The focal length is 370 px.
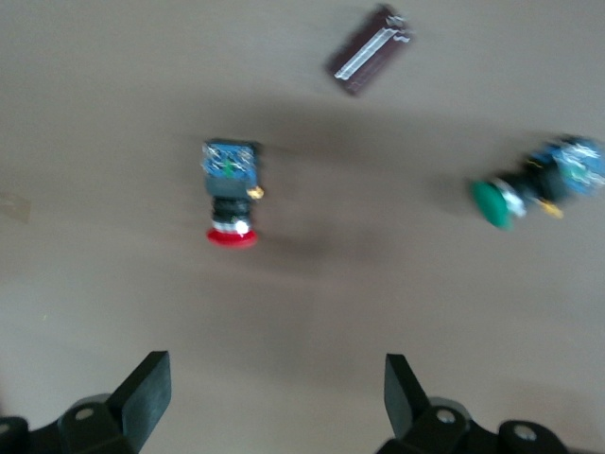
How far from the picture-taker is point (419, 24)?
241 mm

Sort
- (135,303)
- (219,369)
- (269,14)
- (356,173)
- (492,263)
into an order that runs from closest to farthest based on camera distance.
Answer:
(269,14) < (356,173) < (492,263) < (135,303) < (219,369)

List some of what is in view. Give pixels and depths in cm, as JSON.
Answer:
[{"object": "green-capped switch", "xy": [529, 188], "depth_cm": 25.5}, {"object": "red button", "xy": [233, 203], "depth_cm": 27.4}]

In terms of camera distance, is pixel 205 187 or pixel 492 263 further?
pixel 492 263

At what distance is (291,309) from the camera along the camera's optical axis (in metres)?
0.33

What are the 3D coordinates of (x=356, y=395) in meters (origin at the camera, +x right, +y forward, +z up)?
(0.053, 0.368, -0.169)

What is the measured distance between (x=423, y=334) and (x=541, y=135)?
19.0 cm

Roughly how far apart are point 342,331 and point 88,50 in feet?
1.00

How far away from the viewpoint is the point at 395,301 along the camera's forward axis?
0.32 metres

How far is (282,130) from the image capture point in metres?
0.28

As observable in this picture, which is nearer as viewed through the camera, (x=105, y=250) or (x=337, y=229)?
(x=337, y=229)

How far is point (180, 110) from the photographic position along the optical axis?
27.3cm

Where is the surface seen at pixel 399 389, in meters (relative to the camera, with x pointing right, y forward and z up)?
(0.032, 0.123, -0.054)

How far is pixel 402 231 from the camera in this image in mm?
298

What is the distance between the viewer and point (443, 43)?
245 millimetres

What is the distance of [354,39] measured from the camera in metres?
0.23

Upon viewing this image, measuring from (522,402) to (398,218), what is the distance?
0.776 ft

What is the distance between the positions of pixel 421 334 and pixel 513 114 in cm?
19.8
